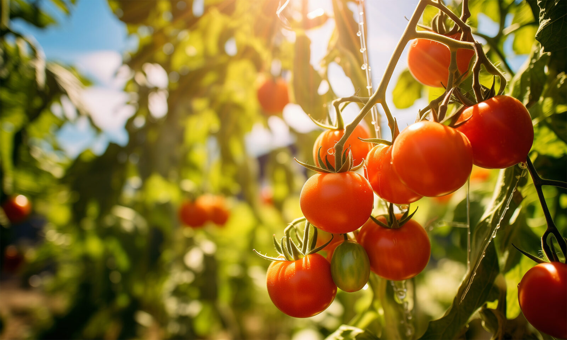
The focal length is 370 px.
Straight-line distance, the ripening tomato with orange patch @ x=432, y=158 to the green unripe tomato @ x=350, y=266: 90 mm.
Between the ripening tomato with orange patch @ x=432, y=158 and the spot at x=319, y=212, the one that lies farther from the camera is the spot at x=319, y=212.
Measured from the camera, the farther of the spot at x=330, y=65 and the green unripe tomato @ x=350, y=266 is the spot at x=330, y=65.
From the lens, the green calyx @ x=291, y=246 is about 280 mm away.
